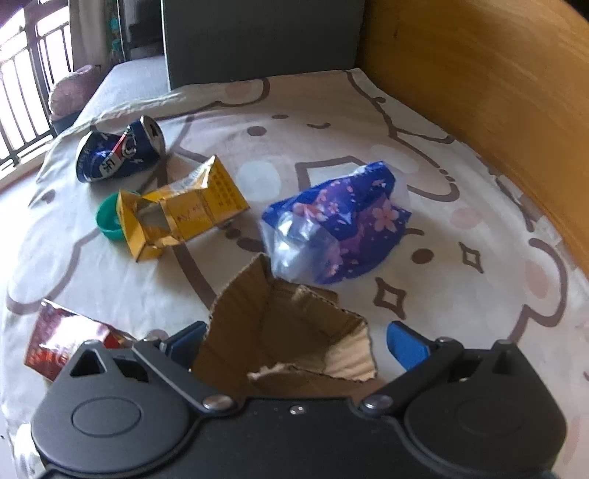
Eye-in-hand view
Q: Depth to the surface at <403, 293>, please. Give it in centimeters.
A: I'd estimate 19.1 centimeters.
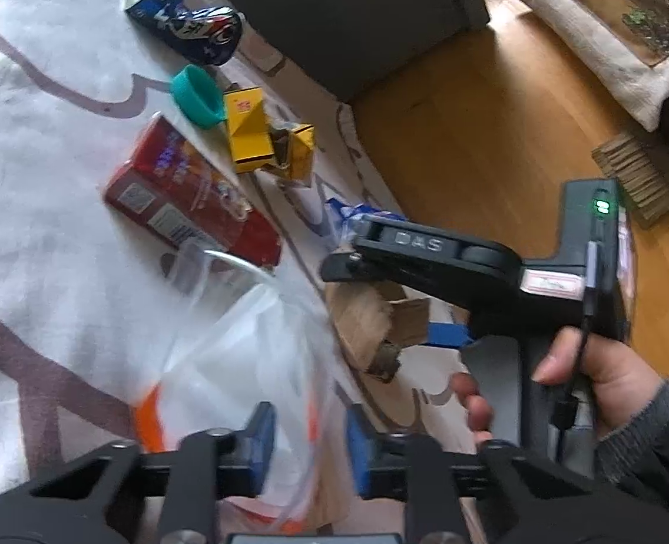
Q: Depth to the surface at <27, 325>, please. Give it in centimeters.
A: I'd estimate 10.0 centimeters.
